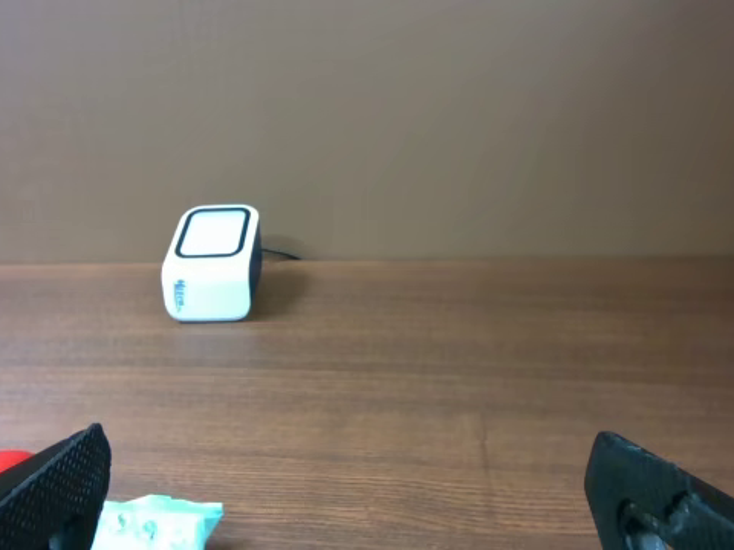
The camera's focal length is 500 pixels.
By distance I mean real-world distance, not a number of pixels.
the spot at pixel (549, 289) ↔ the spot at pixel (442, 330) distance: 15 cm
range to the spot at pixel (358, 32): 52 cm
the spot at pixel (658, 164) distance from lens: 57 cm
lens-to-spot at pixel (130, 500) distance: 31 cm
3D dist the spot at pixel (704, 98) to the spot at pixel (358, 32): 37 cm
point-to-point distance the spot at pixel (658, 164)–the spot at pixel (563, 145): 11 cm
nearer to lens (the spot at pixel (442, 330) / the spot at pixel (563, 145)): the spot at pixel (442, 330)
